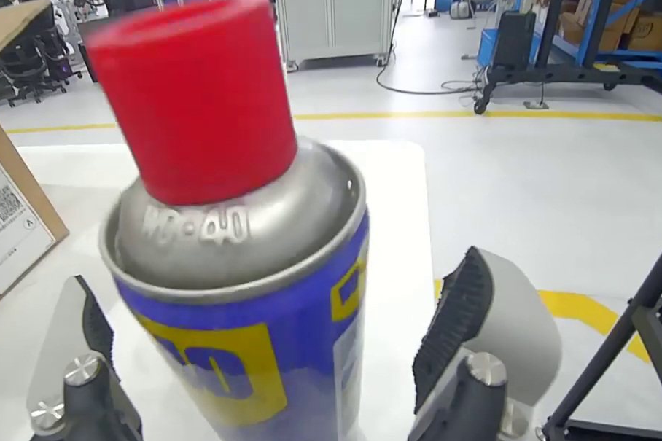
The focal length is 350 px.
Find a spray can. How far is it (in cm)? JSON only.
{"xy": [235, 245], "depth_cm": 7.0}
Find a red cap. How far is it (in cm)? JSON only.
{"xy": [190, 79], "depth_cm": 5.8}
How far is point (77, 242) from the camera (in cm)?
36.2
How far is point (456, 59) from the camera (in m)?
2.778
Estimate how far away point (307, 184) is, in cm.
7.6
